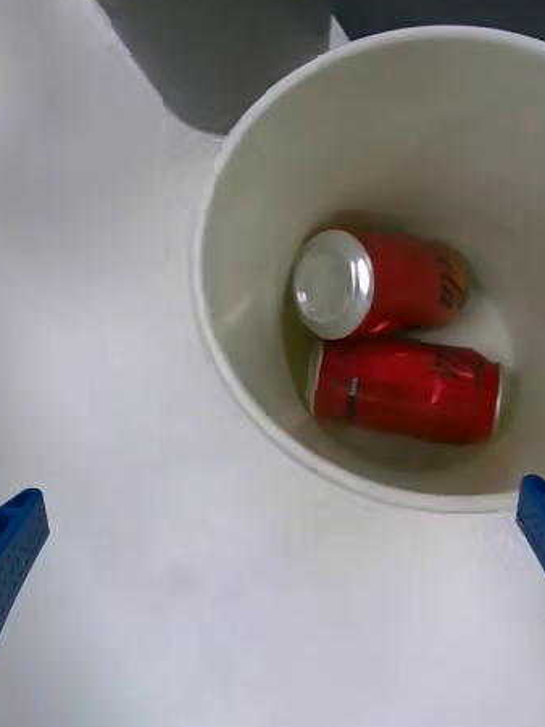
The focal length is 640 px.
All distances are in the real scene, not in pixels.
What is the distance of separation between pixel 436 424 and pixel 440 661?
0.161m

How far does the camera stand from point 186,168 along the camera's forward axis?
552 mm

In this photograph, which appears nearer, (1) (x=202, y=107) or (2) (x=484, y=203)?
(2) (x=484, y=203)

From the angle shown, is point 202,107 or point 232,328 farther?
point 202,107

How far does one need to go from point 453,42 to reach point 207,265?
0.483ft

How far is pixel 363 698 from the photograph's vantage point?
0.433 m

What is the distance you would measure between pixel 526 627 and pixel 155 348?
334mm

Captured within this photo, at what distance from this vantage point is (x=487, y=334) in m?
0.461

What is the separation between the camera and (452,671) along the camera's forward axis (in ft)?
1.407

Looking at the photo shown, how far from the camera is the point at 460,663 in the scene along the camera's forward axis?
0.429 m

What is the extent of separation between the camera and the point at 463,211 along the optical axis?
0.391 m

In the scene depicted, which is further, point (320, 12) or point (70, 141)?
point (70, 141)

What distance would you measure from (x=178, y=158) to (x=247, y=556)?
340 millimetres

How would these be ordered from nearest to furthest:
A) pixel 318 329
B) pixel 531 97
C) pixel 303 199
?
pixel 531 97 < pixel 303 199 < pixel 318 329

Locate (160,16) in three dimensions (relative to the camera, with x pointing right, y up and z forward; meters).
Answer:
(-0.074, 0.227, 0.399)

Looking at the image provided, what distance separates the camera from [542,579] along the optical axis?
0.434 meters

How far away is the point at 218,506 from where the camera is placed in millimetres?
477

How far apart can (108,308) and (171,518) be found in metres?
0.178

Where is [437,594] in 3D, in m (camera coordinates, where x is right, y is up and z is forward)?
(0.113, -0.157, 0.441)

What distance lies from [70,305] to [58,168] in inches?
5.35

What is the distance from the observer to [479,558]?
0.442m

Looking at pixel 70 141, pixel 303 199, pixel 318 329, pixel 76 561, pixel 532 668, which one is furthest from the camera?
pixel 70 141

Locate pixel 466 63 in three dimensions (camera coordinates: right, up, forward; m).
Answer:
(0.089, 0.137, 0.278)
